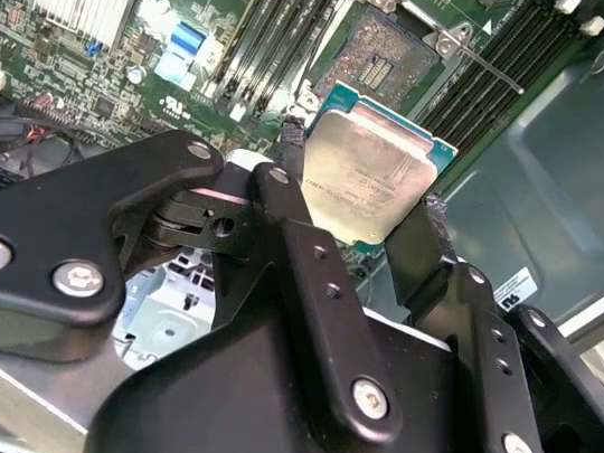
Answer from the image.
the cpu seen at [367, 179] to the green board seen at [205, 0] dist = 16.8 centimetres.
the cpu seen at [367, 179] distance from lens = 14.2 centimetres.
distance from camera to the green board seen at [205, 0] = 24.4 centimetres.
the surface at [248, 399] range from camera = 6.1 centimetres.
